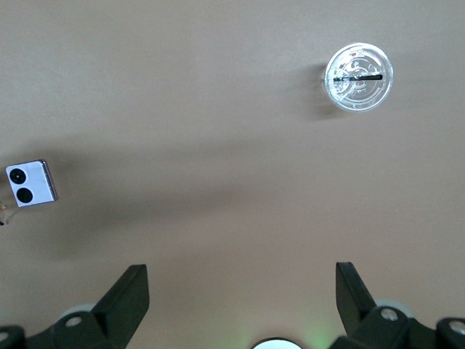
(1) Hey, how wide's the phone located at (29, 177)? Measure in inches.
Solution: About 3.1 in.
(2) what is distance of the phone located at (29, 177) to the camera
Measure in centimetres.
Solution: It's about 61.7 cm away.
